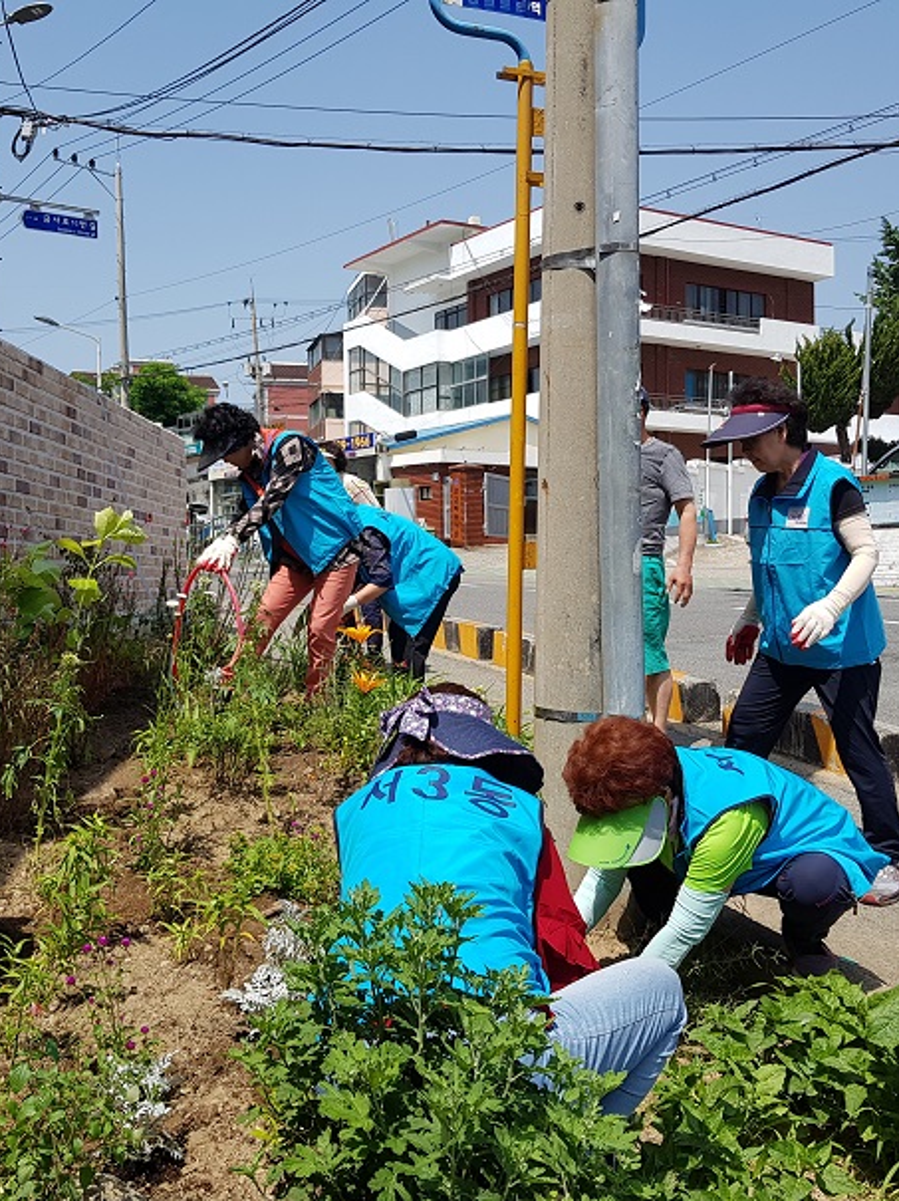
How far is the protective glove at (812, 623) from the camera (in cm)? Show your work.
Edge pixels: (791, 644), (836, 606)
True size ≈ 16.7 cm
Apparent size = √((836 − 791)² + (644 − 606)²) = 59 px
Focal length ≈ 1200 px
Distance = focal length × true size ÷ apparent size = 1200 × 16.7 ÷ 59 = 339.7 cm
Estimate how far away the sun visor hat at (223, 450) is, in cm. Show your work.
Edge pixels: (198, 460), (254, 433)
True size ≈ 24.7 cm
Apparent size = √((254 − 198)² + (460 − 433)²) = 62 px
Distance = focal length × true size ÷ apparent size = 1200 × 24.7 ÷ 62 = 478.1 cm
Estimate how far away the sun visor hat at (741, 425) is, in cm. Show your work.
Edge pixels: (708, 436), (788, 420)
True size ≈ 24.0 cm
Apparent size = √((788 − 708)² + (436 − 420)²) = 82 px
Distance = focal length × true size ÷ apparent size = 1200 × 24.0 ÷ 82 = 351.2 cm
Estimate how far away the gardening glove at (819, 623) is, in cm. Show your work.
Edge pixels: (792, 645), (835, 602)
True size ≈ 17.3 cm
Apparent size = √((835 − 792)² + (645 − 602)²) = 61 px
Distance = focal length × true size ÷ apparent size = 1200 × 17.3 ÷ 61 = 340.3 cm
